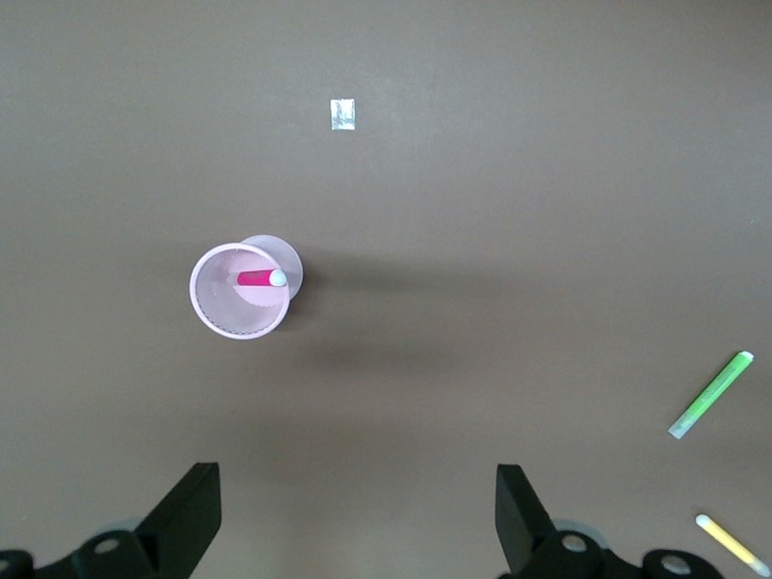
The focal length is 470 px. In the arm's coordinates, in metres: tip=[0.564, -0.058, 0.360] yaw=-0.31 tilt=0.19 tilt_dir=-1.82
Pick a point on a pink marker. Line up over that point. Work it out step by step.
Pink marker: at (274, 278)
Where the gripper would land: (376, 261)
Offset right in the picture: about -0.091 m
Offset up in the picture: about 0.008 m, after correcting for the viewing angle (in raw pixels, the point is below the landing spot)
Picture right, in the arm's axes = (cos(yaw), sin(yaw)) = (cos(-0.31), sin(-0.31)) = (0.952, -0.305)
Picture up, in the arm's axes = (-sin(yaw), cos(yaw)) = (0.305, 0.952)
Move = offset right * picture right + offset up * picture up = -0.091 * (0.952, -0.305) + 0.008 * (0.305, 0.952) = (-0.084, 0.035) m
New position = tip + move = (0.564, -0.058) + (-0.084, 0.035) = (0.480, -0.023) m
Distance to move = sqrt((-0.084)^2 + 0.035^2) = 0.091 m
Lined up before moving (within 0.02 m)? 0.091 >= 0.02, so no
